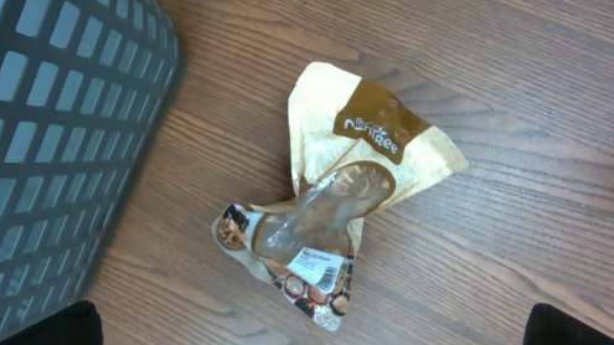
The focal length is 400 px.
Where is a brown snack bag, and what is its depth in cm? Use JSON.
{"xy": [371, 155], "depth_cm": 32.5}
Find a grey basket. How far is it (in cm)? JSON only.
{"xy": [48, 60], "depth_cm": 23.7}
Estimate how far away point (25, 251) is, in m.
0.304
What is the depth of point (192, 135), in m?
0.412
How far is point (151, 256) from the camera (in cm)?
42.4
